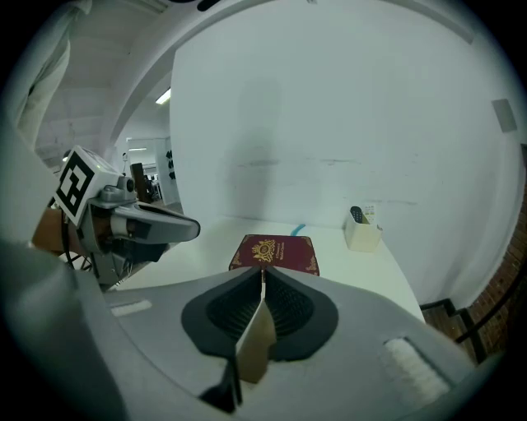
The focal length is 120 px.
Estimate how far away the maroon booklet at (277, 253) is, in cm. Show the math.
Real size ≈ 21.5 cm
Opposite edges: (237, 250), (315, 256)
Size in pixels = √((315 - 237)² + (256 - 250)²) = 78 px
Distance = focal length · real size / size in pixels = 120 · 21.5 / 78 = 33.1 cm
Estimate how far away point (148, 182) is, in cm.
391.8
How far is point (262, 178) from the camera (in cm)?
55.0
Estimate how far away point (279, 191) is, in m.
0.543
